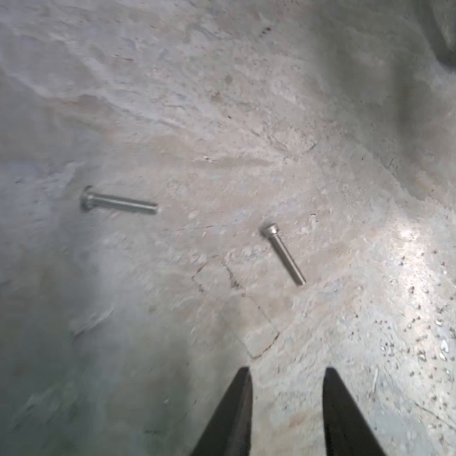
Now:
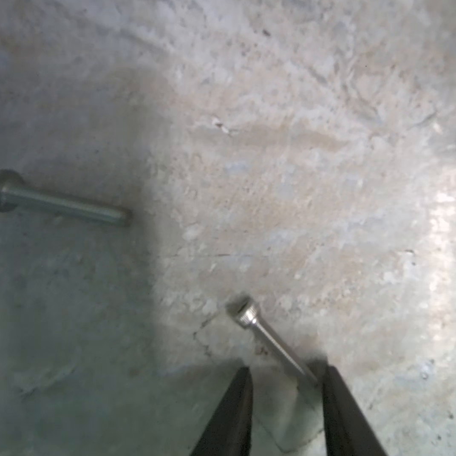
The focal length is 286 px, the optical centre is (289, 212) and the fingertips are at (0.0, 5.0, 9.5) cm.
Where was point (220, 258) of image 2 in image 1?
[208, 228]
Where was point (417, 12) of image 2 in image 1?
[299, 105]
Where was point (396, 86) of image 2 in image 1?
[293, 135]
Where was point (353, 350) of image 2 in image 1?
[290, 277]
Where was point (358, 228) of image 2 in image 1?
[284, 204]
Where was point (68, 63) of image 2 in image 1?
[130, 135]
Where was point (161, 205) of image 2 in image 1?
[175, 201]
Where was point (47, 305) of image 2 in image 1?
[100, 269]
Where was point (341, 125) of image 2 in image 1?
[269, 154]
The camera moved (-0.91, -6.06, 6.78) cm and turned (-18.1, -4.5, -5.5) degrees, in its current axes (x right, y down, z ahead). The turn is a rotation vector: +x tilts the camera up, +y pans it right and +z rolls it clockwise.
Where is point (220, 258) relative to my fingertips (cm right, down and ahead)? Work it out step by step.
Same point in image 1: (208, 228)
Lens distortion: small
With the camera's turn undone = (208, 228) rotated by (18.1, 4.5, 5.5) degrees = (233, 130)
Parallax in y = 130 - 258 = -128 px
Pixels from centre = 130 - 212 = -82 px
Depth = (focal length * move down - pixels from centre * move ahead) / parallax = (286 * (-6.06) - (-82) * 6.78) / (-128) = (-1733.16 - (-555.96)) / (-128) = -1177.2 / (-128) = 9.2 cm
Right of the camera = (x - centre x) * depth / focal length = (220 - 289) * 9.2 / 286 = -2.2 cm
Down from the camera = (y - centre y) * depth / focal length = (258 - 212) * 9.2 / 286 = 1.5 cm
From the fingertips = (right, down, depth) - fingertips = (-2.2, 1.5, 9.2) - (0.0, 5.0, 9.5) = (-2.2, -3.5, -0.3) cm
Between the fingers? no
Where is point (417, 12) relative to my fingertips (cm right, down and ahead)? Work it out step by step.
Same point in image 1: (299, 105)
Lens distortion: small
With the camera's turn undone = (299, 105) rotated by (18.1, 4.5, 5.5) degrees = (343, -15)
Parallax in x = 343 - 417 = -74 px
Pixels from centre = 343 - 289 = 54 px
Depth = (focal length * move right - pixels from centre * move ahead) / parallax = (286 * (-0.91) - 54 * 6.78) / (-74) = (-260.26 - 366.12) / (-74) = -626.38 / (-74) = 8.5 cm
Right of the camera ≈ 3.8 cm
Down from the camera ≈ -5.5 cm
From the fingertips = (right, down, depth) - fingertips = (3.8, -5.5, 8.5) - (0.0, 5.0, 9.5) = (3.8, -10.5, -1.0) cm
Between the fingers? no
